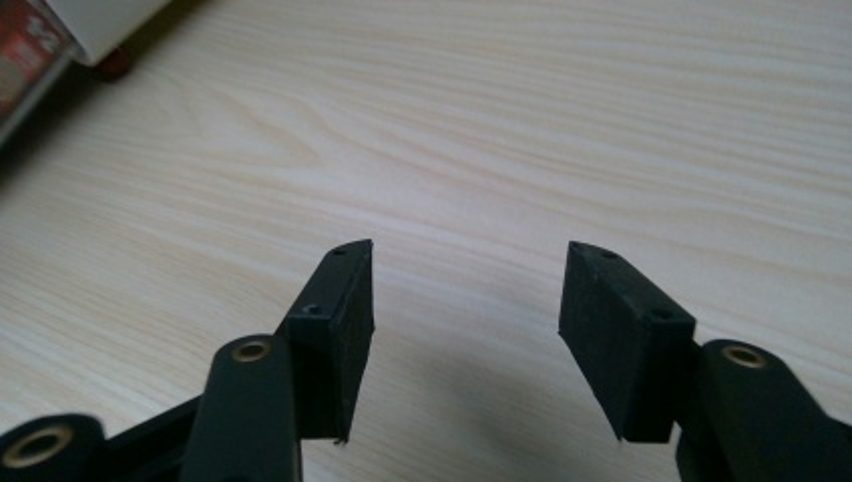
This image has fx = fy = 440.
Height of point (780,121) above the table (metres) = 0.000
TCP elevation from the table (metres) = 0.029
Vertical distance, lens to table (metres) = 0.130
